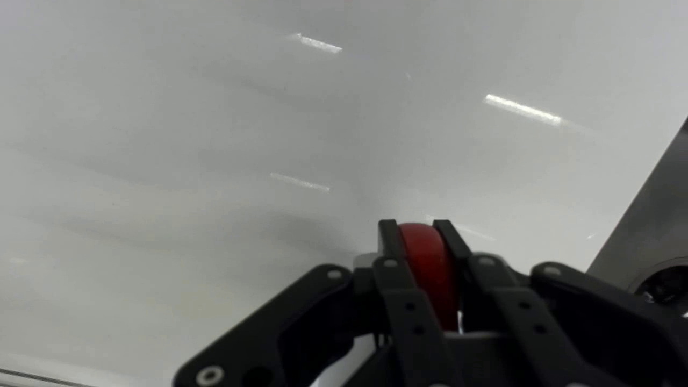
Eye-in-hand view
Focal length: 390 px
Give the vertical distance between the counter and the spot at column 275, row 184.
About 0.0 cm
